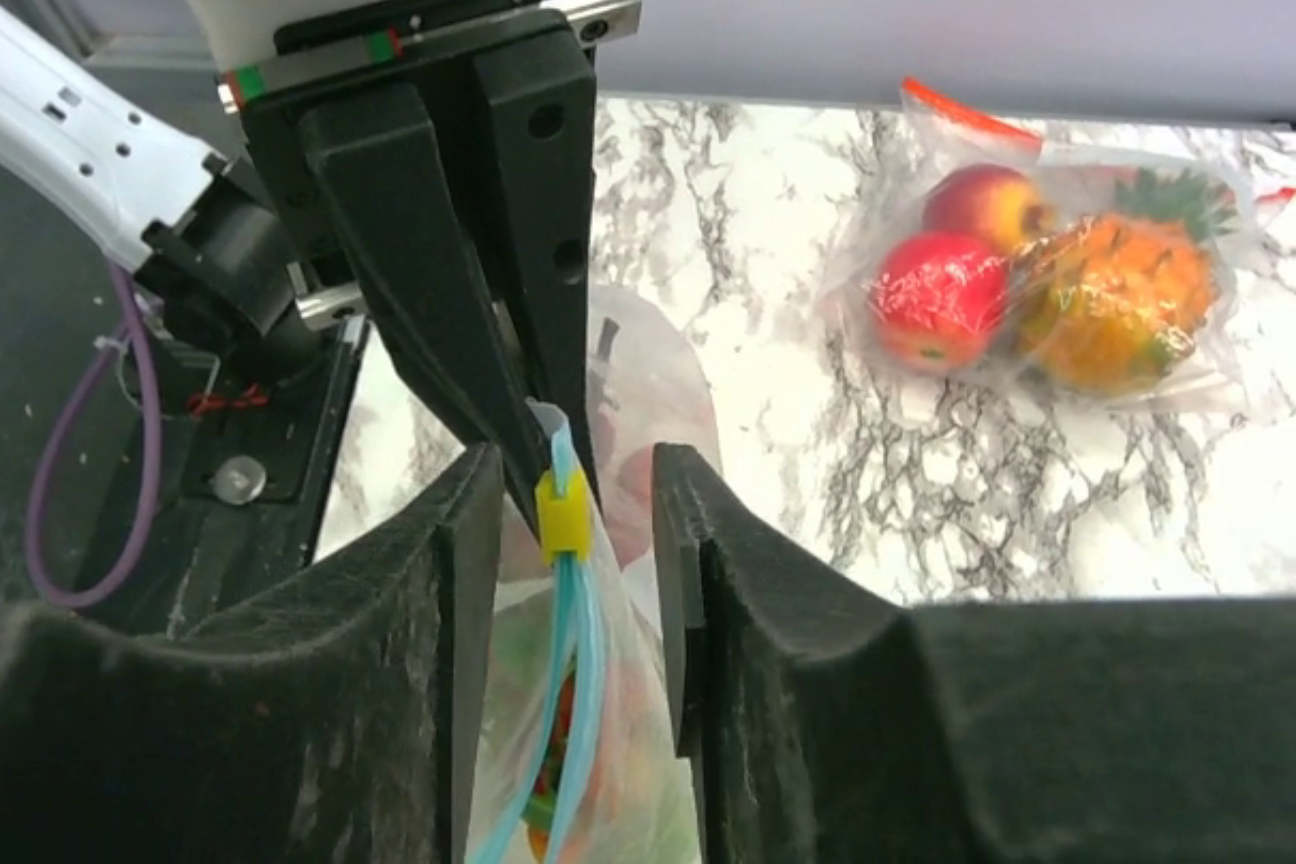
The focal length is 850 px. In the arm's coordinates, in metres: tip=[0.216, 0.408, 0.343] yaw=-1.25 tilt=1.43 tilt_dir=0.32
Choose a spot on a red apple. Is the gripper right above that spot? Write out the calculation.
Red apple: at (937, 296)
Where the gripper would land: (586, 721)
Error right in the picture ≈ 0.199 m
Error up in the picture ≈ 0.209 m
Picture right, in the arm's axes = (cos(yaw), sin(yaw)) = (cos(-1.25), sin(-1.25)) = (0.315, -0.949)
Picture up, in the arm's axes = (-sin(yaw), cos(yaw)) = (0.949, 0.315)
Move = error right · picture right + error up · picture up = 0.199 · (0.315, -0.949) + 0.209 · (0.949, 0.315) = (0.261, -0.123) m
Target = tip + move = (0.216, 0.408) + (0.261, -0.123) = (0.477, 0.285) m
Distance to move = √(0.261² + (-0.123)²) = 0.289 m
Lined up (within 0.02 m)? 0.289 ≥ 0.02, so no
